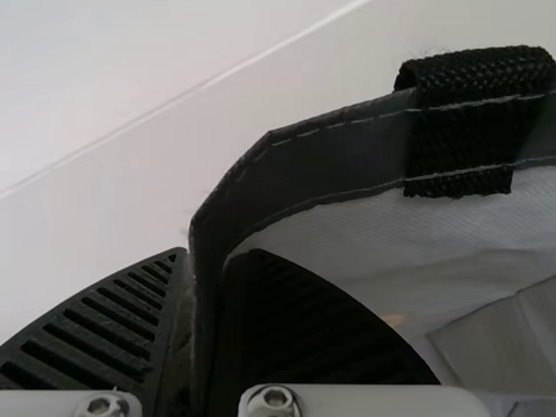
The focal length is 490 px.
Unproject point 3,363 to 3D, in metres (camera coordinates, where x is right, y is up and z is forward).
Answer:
(-0.048, -0.027, 0.080)

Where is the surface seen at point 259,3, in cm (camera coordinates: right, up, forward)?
(-1.1, 12.2, 29.1)

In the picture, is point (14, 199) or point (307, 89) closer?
point (307, 89)

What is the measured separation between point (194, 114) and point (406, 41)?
5.73 inches

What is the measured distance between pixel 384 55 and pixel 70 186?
0.846 feet

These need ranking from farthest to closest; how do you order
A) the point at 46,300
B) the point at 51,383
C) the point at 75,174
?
the point at 46,300
the point at 75,174
the point at 51,383

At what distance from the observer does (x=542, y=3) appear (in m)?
0.286

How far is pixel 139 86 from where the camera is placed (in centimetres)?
32.9

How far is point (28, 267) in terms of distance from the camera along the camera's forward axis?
449mm

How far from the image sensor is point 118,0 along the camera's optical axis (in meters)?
0.291

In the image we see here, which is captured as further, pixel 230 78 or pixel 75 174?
pixel 75 174

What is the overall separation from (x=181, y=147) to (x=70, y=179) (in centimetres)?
10.0

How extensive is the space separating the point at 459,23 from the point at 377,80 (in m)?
0.056

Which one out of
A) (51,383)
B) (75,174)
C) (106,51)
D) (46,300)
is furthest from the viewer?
(46,300)

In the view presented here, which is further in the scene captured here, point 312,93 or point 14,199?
point 14,199

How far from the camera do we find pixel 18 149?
36.5 cm

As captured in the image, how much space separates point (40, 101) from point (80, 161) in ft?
0.175

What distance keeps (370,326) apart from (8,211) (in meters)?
0.398

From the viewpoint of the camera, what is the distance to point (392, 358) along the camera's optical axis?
89 mm

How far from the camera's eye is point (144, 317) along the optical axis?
0.096 metres

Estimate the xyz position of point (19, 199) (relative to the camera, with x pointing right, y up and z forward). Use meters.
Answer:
(-0.218, 0.008, 0.397)

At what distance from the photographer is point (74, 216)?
40.6cm

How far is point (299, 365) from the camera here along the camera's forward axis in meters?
0.087
